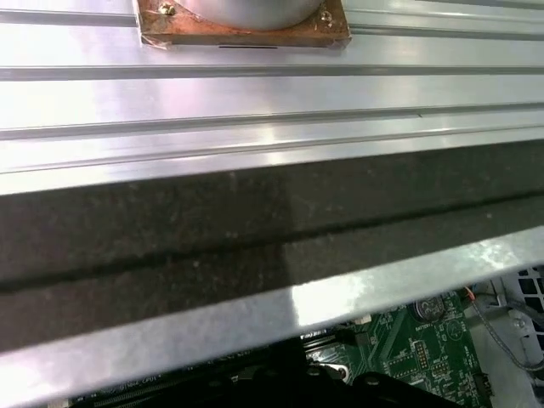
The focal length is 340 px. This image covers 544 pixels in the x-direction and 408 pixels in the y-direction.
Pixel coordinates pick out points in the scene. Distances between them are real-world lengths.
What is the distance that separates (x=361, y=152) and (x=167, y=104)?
0.480 ft

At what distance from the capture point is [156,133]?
0.218m

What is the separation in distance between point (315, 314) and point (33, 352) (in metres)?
0.027

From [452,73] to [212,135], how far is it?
0.231 meters

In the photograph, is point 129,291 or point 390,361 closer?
point 129,291

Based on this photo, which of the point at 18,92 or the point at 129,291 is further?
the point at 18,92

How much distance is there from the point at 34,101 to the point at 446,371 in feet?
0.982

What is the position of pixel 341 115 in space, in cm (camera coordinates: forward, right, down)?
(26.1, 5.4, -7.2)

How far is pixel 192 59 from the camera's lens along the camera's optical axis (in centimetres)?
23.4

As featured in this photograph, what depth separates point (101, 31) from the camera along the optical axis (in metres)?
0.221

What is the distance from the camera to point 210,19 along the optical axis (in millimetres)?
232

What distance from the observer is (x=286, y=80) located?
0.831ft

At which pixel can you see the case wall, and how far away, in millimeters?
[254,229], 35 millimeters

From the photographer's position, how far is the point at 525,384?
9.24 inches

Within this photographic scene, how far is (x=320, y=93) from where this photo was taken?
10.22 inches

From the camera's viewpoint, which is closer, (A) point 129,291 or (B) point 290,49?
(A) point 129,291

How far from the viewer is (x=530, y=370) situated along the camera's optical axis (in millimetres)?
238

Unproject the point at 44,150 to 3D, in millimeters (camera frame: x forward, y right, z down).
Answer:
(196, -135, -34)
